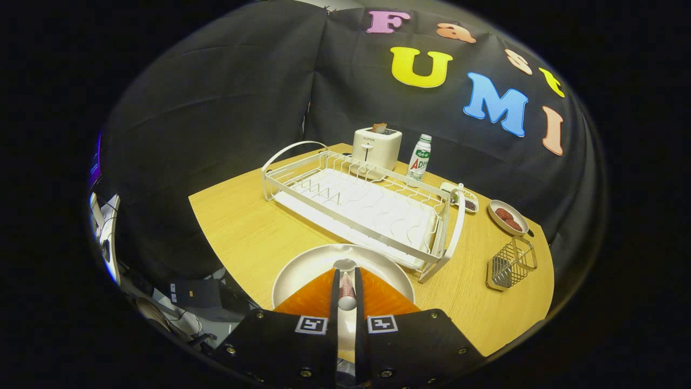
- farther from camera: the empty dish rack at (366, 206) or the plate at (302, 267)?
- the empty dish rack
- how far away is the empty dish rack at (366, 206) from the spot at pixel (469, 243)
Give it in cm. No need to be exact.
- 27cm
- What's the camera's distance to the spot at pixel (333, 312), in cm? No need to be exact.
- 8cm
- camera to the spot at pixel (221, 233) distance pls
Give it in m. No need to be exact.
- 0.29m
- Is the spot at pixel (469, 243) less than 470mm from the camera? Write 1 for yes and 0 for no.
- 1
